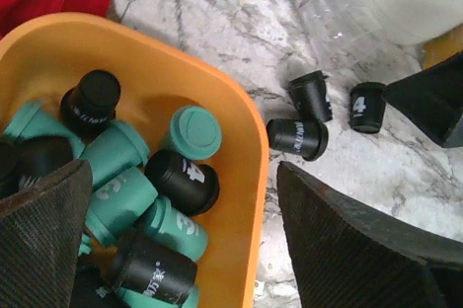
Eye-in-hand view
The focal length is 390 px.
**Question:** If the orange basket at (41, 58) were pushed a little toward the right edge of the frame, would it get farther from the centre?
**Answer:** no

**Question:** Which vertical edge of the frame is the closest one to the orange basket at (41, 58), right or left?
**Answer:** left

